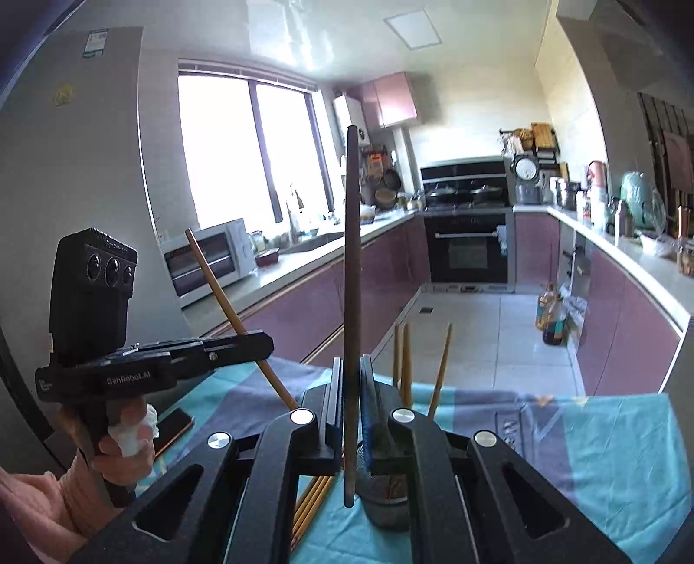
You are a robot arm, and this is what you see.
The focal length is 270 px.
**is point (406, 83) more distant from the lens than point (254, 241)**
Yes

**Could you work out the distance between point (437, 336) and point (406, 83)? (Unit: cm) Roughly is fine. Reply in plain English.**
About 241 centimeters apart.

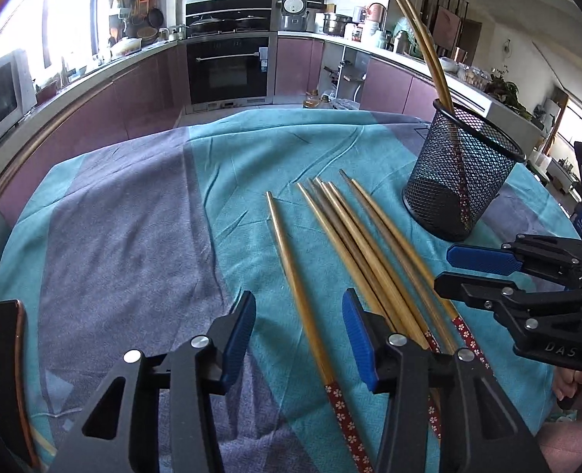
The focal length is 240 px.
**is point (351, 128) more distant from the lens than point (364, 49)**
No

**Could you work out the distance between point (335, 168) and point (327, 128)? (Unit: cm) Roughly is fine. Reply in plain English.**
About 8 centimeters apart.

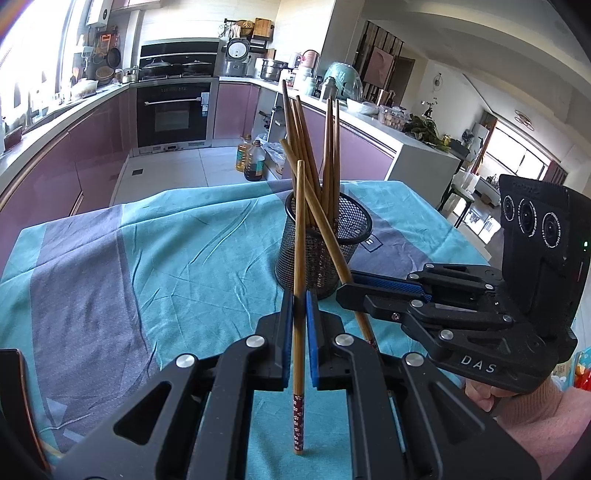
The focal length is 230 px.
**is point (272, 185) more distant from the lens than point (268, 237)**
Yes

**Could you work out the distance between point (237, 306) and point (226, 135)? (Unit: cm) Roughly is fine. Reply in plain English.**
About 238 centimeters apart.

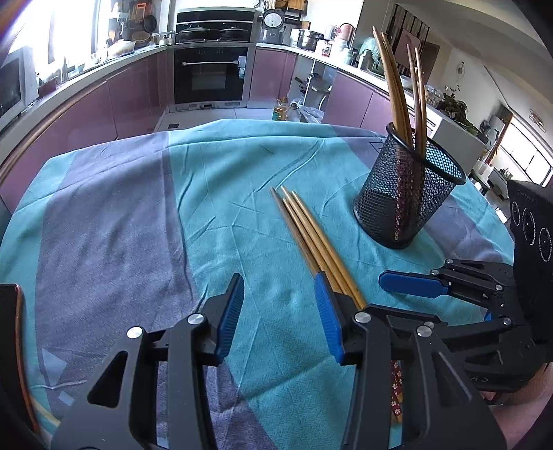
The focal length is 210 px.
**Could you work out the distance between point (179, 58) and point (224, 124)? (Unit: cm) Roughly is fine. Reply in plain English.**
About 214 centimeters apart.

